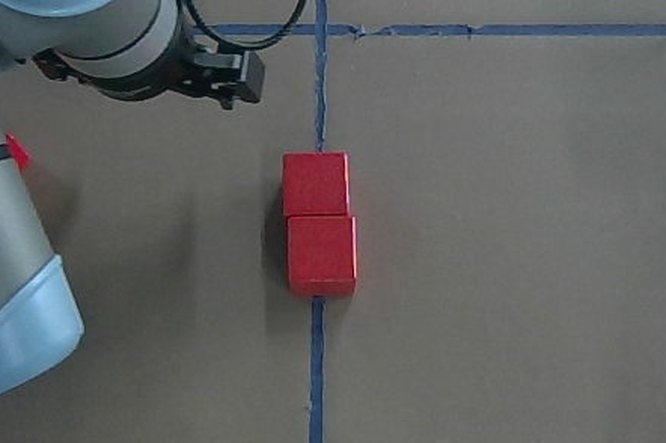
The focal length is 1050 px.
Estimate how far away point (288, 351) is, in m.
0.80
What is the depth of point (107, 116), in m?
0.87
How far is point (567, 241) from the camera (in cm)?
83.1
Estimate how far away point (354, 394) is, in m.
0.79
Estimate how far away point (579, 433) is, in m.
0.79
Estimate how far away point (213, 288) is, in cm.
81.9
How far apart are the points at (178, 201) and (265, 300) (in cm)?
10.9
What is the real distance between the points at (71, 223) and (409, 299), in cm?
27.3
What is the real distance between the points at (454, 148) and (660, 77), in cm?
18.9
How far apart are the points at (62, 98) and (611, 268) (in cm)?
46.5
